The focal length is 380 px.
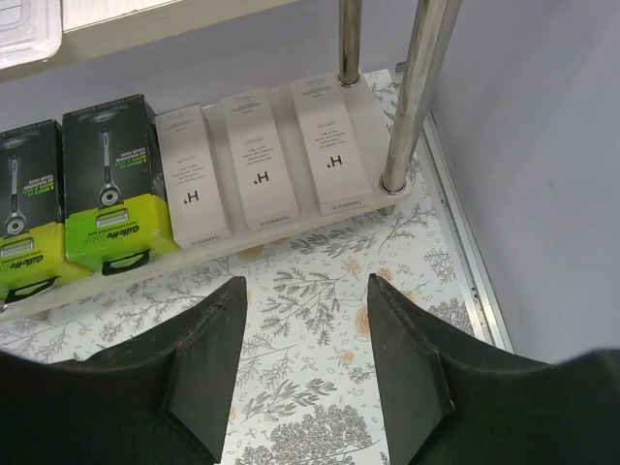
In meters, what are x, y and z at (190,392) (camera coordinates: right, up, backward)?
(-0.025, -0.033, -0.080)

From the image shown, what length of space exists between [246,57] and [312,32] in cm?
9.1

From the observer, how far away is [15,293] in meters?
0.386

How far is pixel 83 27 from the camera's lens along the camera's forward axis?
6.18 inches

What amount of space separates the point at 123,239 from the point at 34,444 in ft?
1.221

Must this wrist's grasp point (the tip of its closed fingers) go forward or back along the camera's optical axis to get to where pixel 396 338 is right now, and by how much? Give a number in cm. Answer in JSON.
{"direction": "back", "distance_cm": 5.1}

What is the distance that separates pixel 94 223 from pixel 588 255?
17.80 inches

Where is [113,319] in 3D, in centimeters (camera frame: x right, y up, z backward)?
(-24.5, -10.3, -47.0)

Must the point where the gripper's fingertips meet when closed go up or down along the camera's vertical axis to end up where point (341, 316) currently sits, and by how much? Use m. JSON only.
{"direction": "down", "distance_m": 0.075}

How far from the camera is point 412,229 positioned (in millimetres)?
483

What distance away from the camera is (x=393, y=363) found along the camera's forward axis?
10.2cm

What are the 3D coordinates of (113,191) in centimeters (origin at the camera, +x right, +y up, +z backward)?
(-20.6, 4.8, -39.6)

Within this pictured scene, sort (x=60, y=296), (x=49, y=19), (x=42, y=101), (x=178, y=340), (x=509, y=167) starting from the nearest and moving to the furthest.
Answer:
(x=178, y=340)
(x=49, y=19)
(x=509, y=167)
(x=60, y=296)
(x=42, y=101)

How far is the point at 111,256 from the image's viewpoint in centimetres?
38.6

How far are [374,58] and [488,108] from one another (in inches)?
8.74

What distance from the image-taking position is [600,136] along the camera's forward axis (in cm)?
26.7

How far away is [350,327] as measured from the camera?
0.447 meters

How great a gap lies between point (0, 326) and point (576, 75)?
26.18 inches

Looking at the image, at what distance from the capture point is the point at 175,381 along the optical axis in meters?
0.071

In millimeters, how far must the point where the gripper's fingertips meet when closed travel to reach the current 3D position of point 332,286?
320

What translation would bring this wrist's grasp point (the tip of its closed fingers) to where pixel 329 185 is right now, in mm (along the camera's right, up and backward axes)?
(22, 73, -252)

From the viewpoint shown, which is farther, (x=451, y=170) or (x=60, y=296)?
(x=451, y=170)

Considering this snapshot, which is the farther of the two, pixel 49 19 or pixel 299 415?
pixel 299 415

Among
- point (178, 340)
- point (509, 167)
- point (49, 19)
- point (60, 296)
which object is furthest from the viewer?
point (60, 296)

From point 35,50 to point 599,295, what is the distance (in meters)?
0.392

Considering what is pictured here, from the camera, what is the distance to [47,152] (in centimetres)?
41.9

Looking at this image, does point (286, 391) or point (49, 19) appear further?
point (286, 391)
